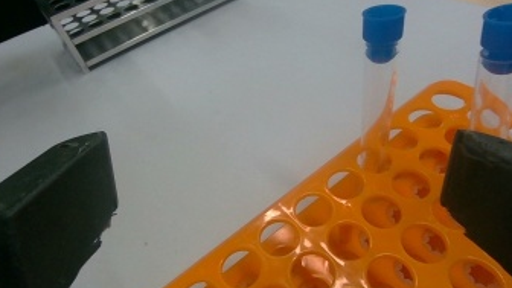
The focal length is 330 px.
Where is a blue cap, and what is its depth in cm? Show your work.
Location: (383, 17)
Edges: (384, 5), (384, 63)
Size in the image = 63 − 5 = 58 px
Actual size ≈ 2.3 cm
Depth = focal length × actual size ÷ size in the image = 330 × 2.3 ÷ 58 = 13.1 cm
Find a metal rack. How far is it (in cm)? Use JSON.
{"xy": [121, 3], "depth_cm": 40.3}
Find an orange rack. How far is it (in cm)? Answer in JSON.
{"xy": [355, 256], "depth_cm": 14.8}
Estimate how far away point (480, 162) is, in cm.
7.2
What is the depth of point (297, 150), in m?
0.26
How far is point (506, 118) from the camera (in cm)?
12.9
